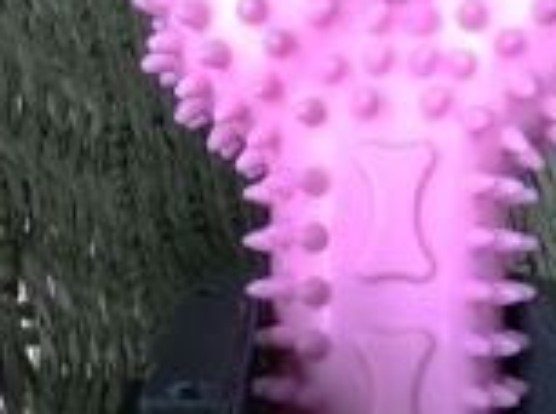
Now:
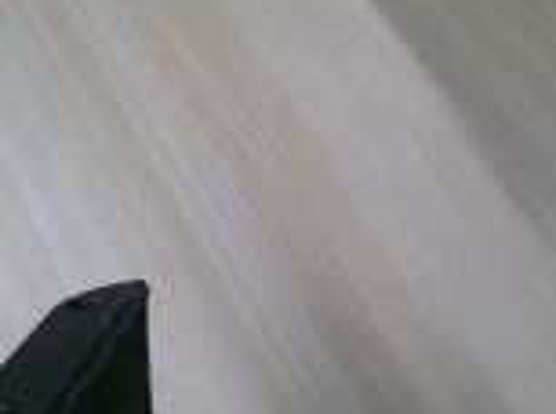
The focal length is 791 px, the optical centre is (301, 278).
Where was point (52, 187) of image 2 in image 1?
out of view
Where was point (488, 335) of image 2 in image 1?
out of view
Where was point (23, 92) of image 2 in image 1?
out of view
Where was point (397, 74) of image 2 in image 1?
out of view
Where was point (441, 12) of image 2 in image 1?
out of view
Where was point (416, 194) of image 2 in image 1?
out of view
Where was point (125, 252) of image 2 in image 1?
out of view
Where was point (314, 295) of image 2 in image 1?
out of view
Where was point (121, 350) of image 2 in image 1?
on the gripper
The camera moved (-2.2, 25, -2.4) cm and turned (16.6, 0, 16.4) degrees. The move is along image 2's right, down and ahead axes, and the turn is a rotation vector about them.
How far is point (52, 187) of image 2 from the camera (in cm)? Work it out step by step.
Same point in image 1: out of view, so can't triangulate
Depth ≈ 16.4 cm
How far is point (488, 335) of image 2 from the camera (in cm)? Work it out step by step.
Same point in image 1: out of view, so can't triangulate
Depth ≈ 14.2 cm
